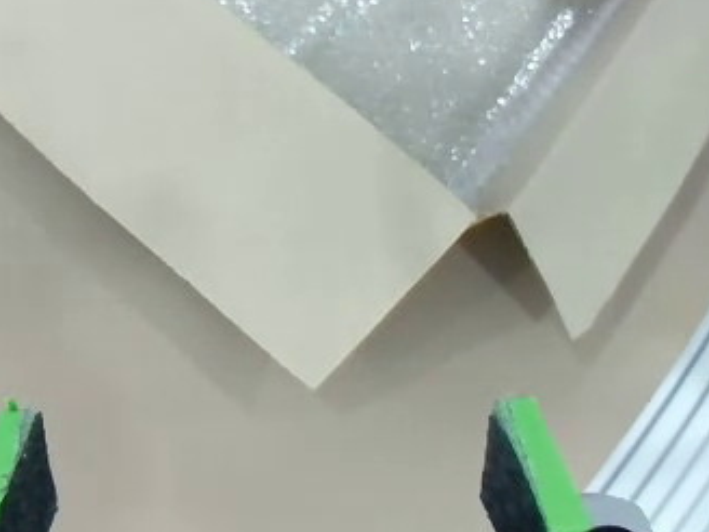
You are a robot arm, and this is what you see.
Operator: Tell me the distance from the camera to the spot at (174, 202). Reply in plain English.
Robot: I'd say 403 mm.
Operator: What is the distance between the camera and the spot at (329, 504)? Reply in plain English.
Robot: Roughly 451 mm from the viewpoint.
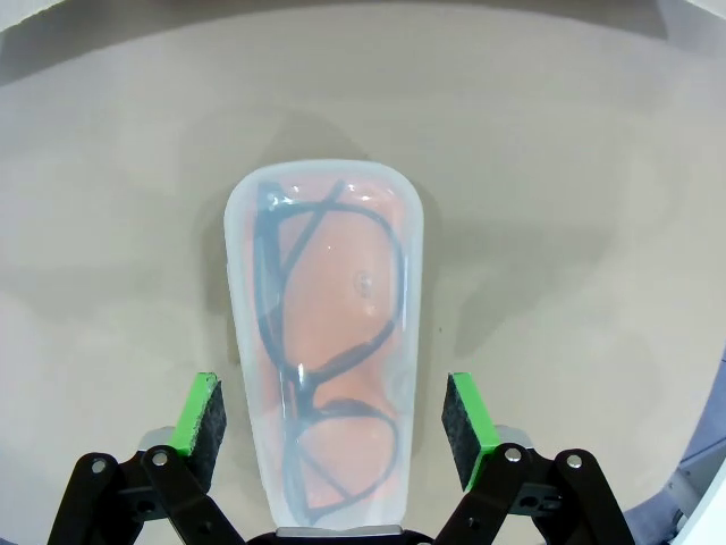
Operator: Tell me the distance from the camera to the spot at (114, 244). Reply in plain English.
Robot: I'd say 138 mm.
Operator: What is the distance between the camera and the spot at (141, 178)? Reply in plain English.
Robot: Roughly 132 mm from the viewpoint.
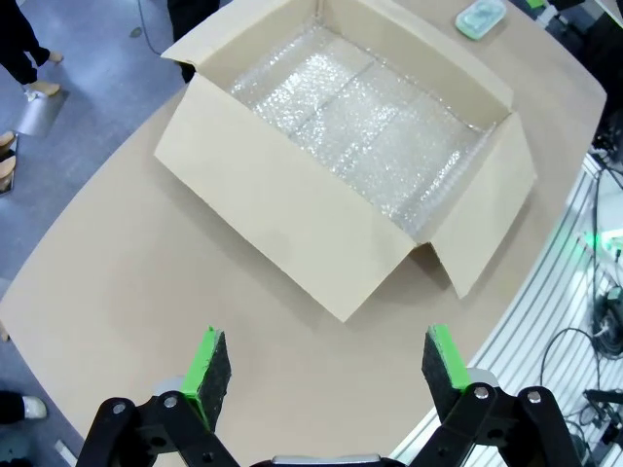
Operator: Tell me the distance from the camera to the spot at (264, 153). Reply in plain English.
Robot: I'd say 396 mm.
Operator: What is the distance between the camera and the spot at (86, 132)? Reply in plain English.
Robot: Roughly 1426 mm from the viewpoint.
